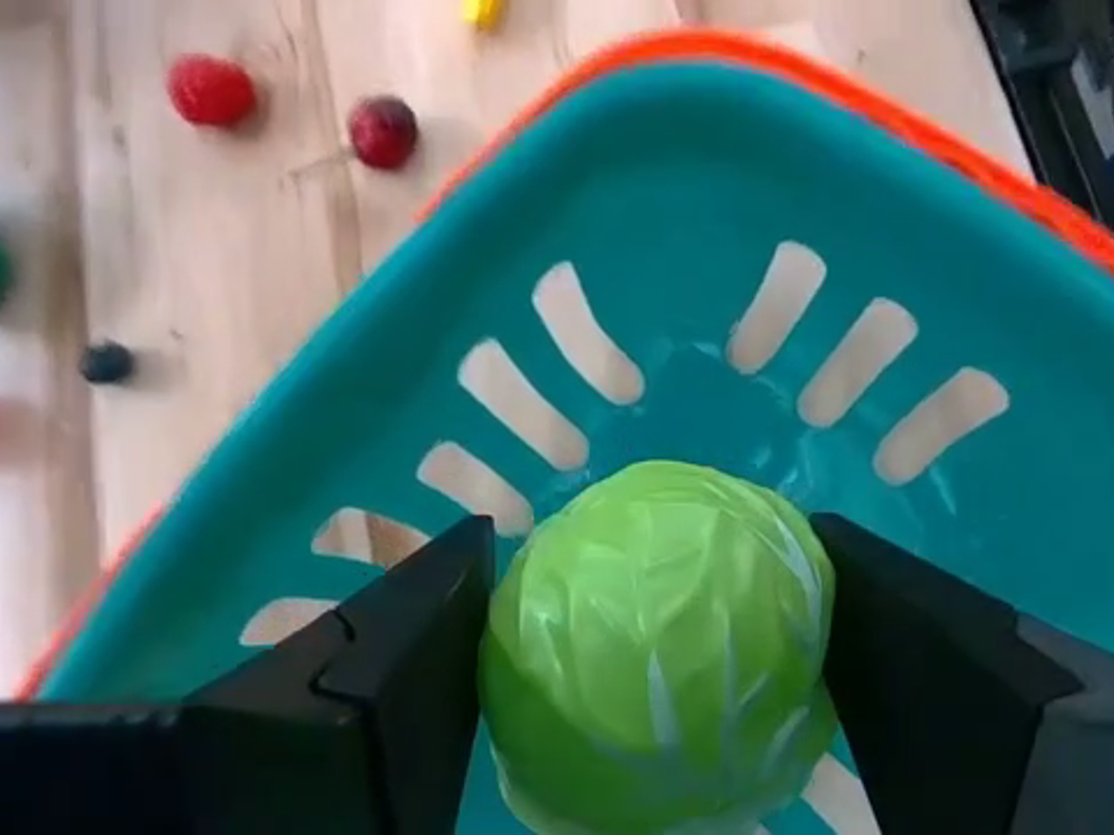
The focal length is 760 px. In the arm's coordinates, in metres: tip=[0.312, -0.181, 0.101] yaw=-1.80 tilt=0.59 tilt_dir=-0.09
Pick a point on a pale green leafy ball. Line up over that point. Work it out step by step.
Pale green leafy ball: at (655, 639)
Where the gripper would land: (663, 555)
Gap right in the picture ≈ -0.001 m
Gap up in the picture ≈ -0.009 m
Picture right, in the arm's axes = (cos(yaw), sin(yaw)) = (cos(-1.80), sin(-1.80)) = (-0.227, -0.974)
Picture up, in the arm's axes = (-sin(yaw), cos(yaw)) = (0.974, -0.227)
Move = gap right × picture right + gap up × picture up = -0.001 × (-0.227, -0.974) + (-0.009) × (0.974, -0.227) = (-0.009, 0.003) m
Goal = tip + move = (0.312, -0.181) + (-0.009, 0.003) = (0.303, -0.178) m
Length of the move = √((-0.009)² + 0.003²) = 0.009 m
Lined up before the move (within 0.02 m)? 0.009 < 0.02, so yes
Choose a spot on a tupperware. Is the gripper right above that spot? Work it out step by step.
Tupperware: at (1054, 534)
Where the gripper would land: (663, 555)
Gap right in the picture ≈ 0.093 m
Gap up in the picture ≈ 0.009 m
Picture right, in the arm's axes = (cos(yaw), sin(yaw)) = (cos(-1.80), sin(-1.80)) = (-0.227, -0.974)
Picture up, in the arm's axes = (-sin(yaw), cos(yaw)) = (0.974, -0.227)
Move = gap right × picture right + gap up × picture up = 0.093 × (-0.227, -0.974) + 0.009 × (0.974, -0.227) = (-0.012, -0.093) m
Goal = tip + move = (0.312, -0.181) + (-0.012, -0.093) = (0.300, -0.274) m
Length of the move = √((-0.012)² + (-0.093)²) = 0.094 m
Lined up (within 0.02 m)? 0.094 ≥ 0.02, so no
